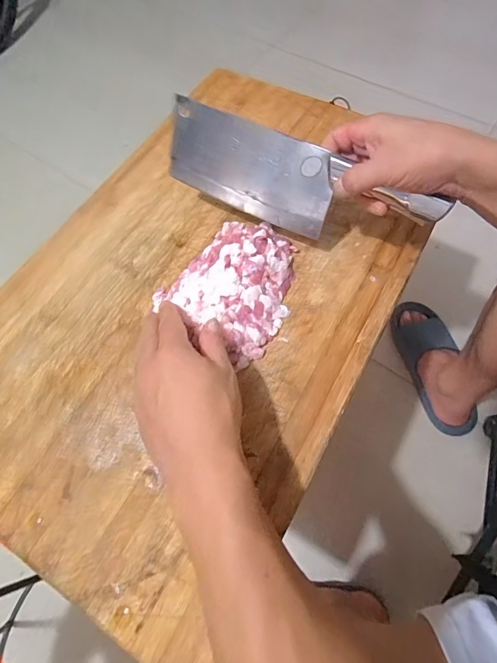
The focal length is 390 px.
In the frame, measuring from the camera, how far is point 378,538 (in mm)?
734

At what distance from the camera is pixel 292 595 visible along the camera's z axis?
0.255m

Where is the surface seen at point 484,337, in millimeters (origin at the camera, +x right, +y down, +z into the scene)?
(339, 7, 534)

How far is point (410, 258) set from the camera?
40.3 cm

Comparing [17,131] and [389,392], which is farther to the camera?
[17,131]

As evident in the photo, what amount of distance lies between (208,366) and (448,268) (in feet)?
2.343

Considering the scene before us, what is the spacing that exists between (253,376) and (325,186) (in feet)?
0.640

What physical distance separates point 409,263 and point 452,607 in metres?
0.358

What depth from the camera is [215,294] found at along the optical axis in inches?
15.59

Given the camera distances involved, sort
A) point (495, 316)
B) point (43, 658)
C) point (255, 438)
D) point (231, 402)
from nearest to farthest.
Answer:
1. point (231, 402)
2. point (255, 438)
3. point (495, 316)
4. point (43, 658)

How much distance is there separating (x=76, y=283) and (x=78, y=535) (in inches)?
9.56

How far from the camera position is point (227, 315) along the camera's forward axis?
0.384m

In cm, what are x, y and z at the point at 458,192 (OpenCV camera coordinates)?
(17.6, -11.7, 29.9)

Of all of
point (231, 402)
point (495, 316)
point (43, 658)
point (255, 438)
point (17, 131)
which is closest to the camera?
point (231, 402)

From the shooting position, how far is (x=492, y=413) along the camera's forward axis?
73.3 cm

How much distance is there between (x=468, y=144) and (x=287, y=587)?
0.325m

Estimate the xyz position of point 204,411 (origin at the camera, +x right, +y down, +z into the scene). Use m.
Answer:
(-0.030, 0.055, 0.301)

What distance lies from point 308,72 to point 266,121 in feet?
3.136

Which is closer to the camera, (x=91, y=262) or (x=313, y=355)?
(x=313, y=355)

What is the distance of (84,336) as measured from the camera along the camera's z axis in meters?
0.437

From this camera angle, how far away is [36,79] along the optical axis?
128.0 cm

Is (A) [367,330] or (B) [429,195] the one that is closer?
(B) [429,195]

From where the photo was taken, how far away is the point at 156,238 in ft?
1.531
